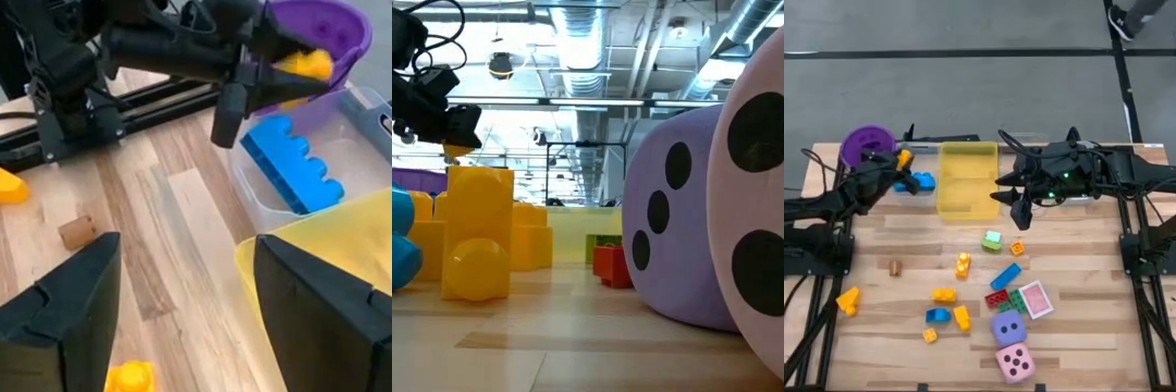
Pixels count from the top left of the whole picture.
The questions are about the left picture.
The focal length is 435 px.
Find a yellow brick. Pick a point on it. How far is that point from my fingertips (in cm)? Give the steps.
Where the fingertips would meet: pixel (190, 249), depth ≈ 10.9 cm
Yellow brick: pixel (305, 64), depth ≈ 41.1 cm
Ahead = object depth - fingertip depth = 41.1 - 10.9 = 30.2 cm
Right of the fingertips ≈ 13.9 cm
Down from the fingertips ≈ -12.4 cm
Straight-line distance = √(ahead² + right² + down²) = √(30.2² + 13.9² + (-12.4)²) = 35.5 cm
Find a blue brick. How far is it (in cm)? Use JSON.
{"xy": [292, 167], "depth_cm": 50.8}
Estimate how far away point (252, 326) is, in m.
0.450
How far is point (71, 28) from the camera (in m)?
0.422
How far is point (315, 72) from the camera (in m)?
0.409
